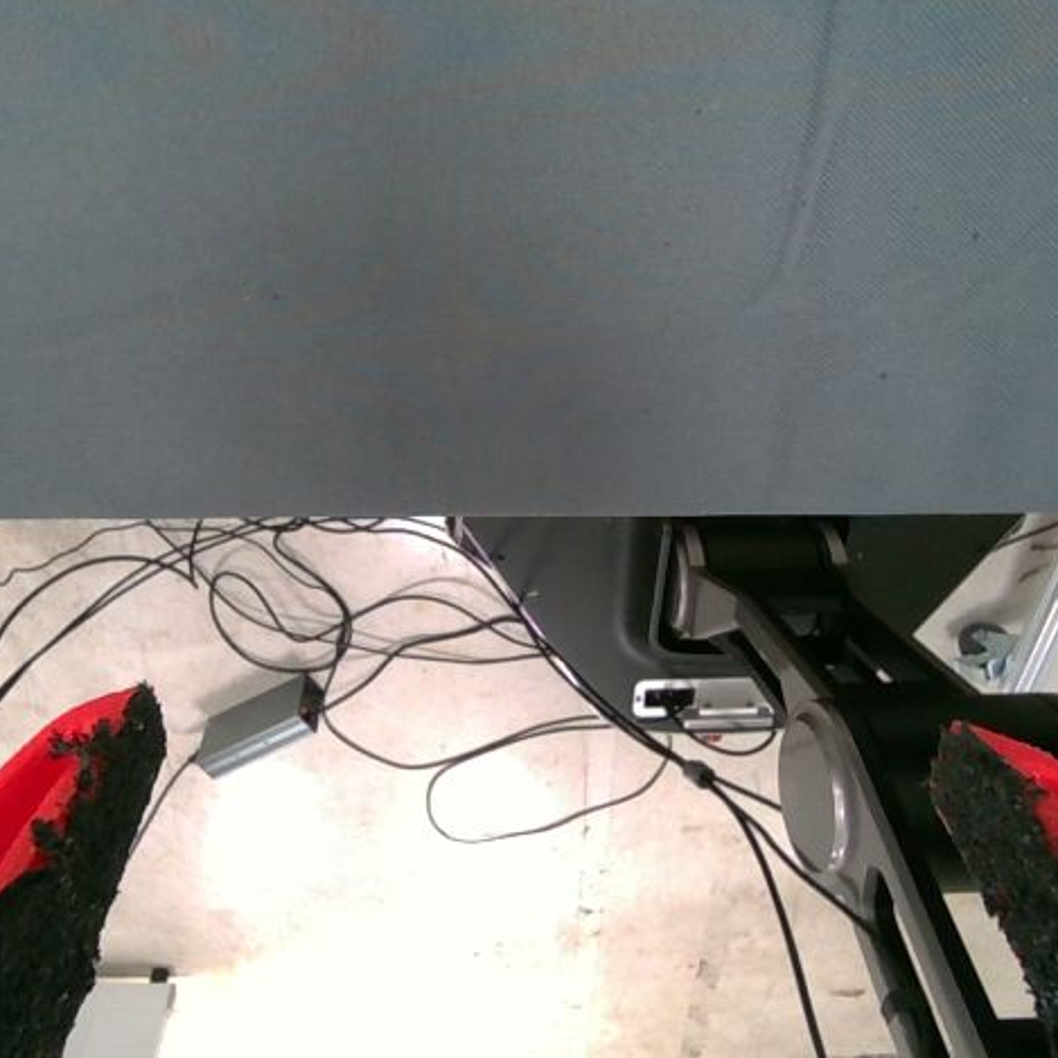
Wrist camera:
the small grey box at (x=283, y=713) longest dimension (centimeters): 23.9
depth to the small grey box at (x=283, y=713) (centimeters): 144.8
